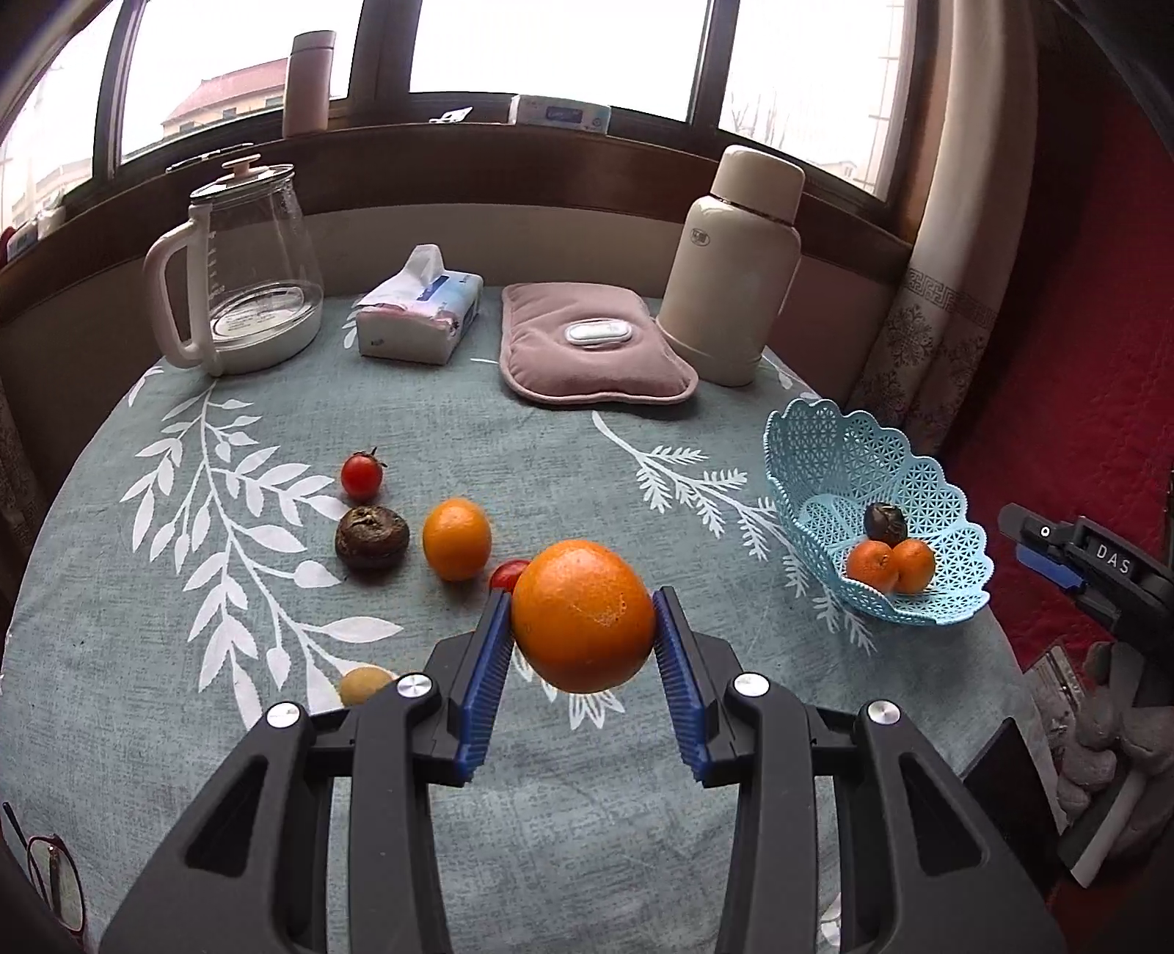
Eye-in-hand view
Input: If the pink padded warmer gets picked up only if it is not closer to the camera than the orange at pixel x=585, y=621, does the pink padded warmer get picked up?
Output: yes
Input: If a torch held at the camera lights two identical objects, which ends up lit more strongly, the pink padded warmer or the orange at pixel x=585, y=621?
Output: the orange
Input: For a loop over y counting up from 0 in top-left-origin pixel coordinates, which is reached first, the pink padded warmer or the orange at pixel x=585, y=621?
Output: the pink padded warmer
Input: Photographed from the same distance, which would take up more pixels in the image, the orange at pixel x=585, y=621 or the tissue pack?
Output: the tissue pack
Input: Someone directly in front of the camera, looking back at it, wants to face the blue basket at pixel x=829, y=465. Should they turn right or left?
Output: left
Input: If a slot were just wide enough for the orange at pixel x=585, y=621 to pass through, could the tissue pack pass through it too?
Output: no
